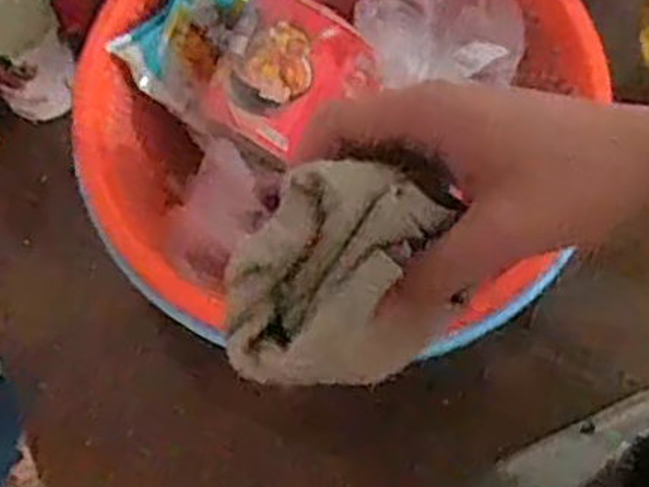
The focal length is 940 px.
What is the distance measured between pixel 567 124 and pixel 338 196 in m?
0.103

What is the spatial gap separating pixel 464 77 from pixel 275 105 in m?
0.137

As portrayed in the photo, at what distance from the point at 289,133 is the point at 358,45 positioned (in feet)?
0.261

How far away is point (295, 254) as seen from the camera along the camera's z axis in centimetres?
34.6

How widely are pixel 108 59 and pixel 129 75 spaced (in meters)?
0.020

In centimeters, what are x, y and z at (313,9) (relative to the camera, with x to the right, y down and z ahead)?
(-0.8, -16.5, 66.9)

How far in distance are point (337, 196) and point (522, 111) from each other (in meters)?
0.089

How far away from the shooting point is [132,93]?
0.741 metres

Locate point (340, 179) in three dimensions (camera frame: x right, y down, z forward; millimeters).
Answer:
(6, -23, 346)

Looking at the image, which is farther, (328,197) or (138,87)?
(138,87)

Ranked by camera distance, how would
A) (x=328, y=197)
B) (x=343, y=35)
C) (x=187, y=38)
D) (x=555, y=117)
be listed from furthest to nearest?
(x=187, y=38) → (x=343, y=35) → (x=555, y=117) → (x=328, y=197)

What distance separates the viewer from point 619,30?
43.50 inches

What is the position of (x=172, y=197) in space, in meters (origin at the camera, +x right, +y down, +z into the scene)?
(-0.124, -0.037, 0.768)

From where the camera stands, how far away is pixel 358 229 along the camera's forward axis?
13.71 inches

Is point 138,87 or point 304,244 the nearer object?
point 304,244

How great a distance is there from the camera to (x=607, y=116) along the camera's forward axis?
37.8 centimetres

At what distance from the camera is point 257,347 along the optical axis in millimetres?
362

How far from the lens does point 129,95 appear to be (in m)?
0.740

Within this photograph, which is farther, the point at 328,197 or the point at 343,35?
the point at 343,35

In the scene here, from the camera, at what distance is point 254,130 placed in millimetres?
686

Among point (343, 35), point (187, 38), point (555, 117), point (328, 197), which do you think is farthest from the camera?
point (187, 38)

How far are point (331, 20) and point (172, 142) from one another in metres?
0.176

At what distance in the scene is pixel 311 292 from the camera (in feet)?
1.164
